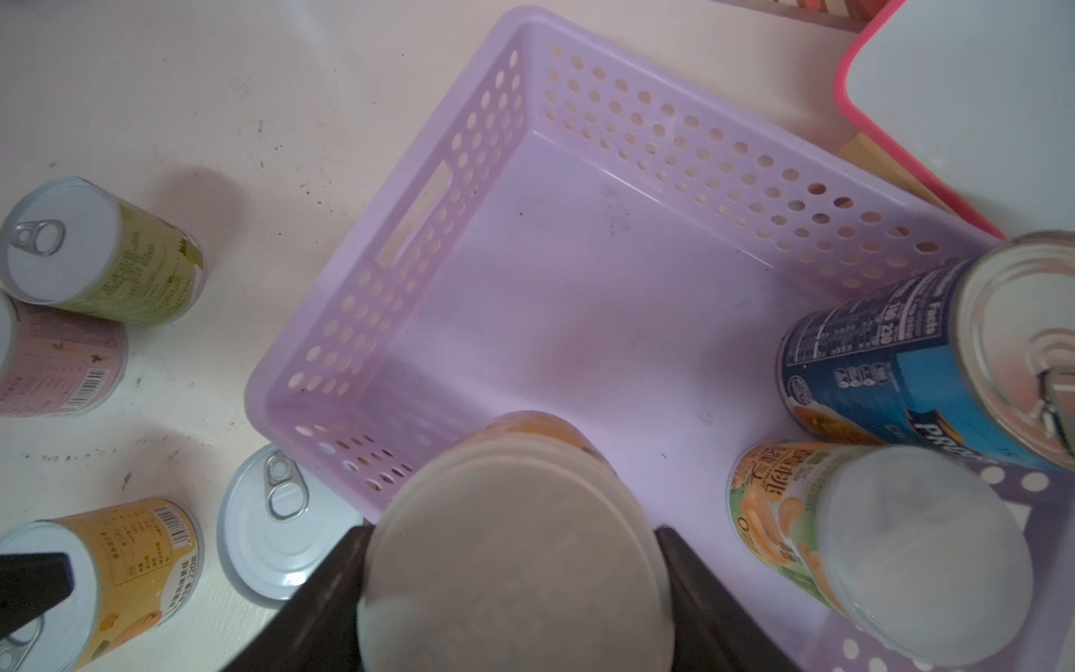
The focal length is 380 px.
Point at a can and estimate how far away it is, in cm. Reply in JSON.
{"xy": [95, 257], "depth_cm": 22.1}
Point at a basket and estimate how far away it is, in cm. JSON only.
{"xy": [591, 248], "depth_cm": 27.3}
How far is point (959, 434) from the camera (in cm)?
15.1
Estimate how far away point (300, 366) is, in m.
0.191
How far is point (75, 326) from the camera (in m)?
0.247
